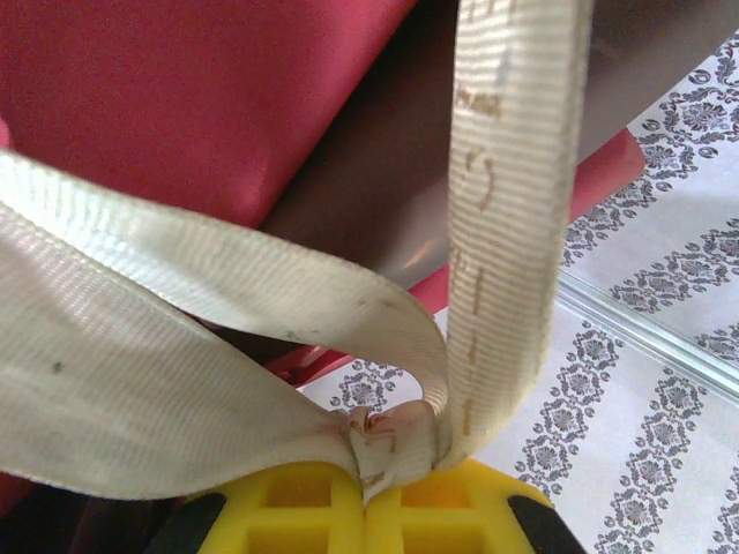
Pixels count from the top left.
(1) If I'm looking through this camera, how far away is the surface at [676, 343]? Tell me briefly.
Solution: That's 0.669 metres.
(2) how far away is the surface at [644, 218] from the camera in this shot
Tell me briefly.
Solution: The depth is 0.520 metres.
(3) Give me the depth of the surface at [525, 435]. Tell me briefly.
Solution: Close to 0.643 metres.
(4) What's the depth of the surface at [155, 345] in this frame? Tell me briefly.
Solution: Roughly 0.069 metres.
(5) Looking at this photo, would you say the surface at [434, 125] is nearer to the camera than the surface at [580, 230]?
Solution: yes
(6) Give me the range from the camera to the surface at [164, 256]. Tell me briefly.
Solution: About 0.064 metres.
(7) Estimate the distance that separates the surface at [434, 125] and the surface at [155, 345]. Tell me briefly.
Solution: Around 0.059 metres.
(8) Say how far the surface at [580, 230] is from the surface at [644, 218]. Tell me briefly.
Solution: 0.087 metres
